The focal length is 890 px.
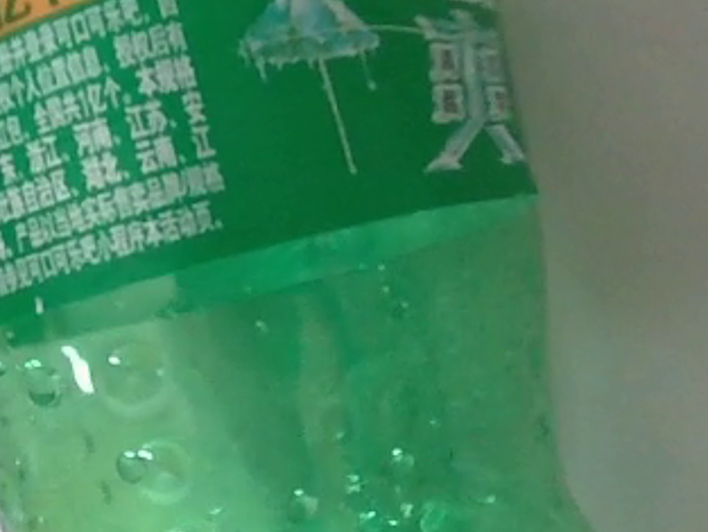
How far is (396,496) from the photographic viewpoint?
0.06m

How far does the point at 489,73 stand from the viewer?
7.9 centimetres

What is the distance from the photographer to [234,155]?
63mm

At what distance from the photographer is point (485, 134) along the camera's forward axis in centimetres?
7.6

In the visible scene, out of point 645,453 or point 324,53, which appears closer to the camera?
point 324,53

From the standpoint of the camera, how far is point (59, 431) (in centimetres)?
6.3

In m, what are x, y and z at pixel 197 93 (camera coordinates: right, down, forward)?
(-0.011, -0.012, 0.063)

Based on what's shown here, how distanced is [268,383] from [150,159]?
1.8cm

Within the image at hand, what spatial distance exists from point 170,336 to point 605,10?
7.2 cm

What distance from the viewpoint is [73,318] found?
62 mm

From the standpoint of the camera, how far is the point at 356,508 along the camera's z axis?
0.206 ft

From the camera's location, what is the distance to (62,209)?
62mm

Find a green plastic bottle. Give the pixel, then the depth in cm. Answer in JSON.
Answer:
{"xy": [288, 372], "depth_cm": 6.3}

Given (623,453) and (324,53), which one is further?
(623,453)

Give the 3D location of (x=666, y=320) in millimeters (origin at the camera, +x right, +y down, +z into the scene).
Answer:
(37, 7, 108)

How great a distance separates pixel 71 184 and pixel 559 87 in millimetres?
68

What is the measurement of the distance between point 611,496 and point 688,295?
2.6cm

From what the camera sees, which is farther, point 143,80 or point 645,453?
point 645,453
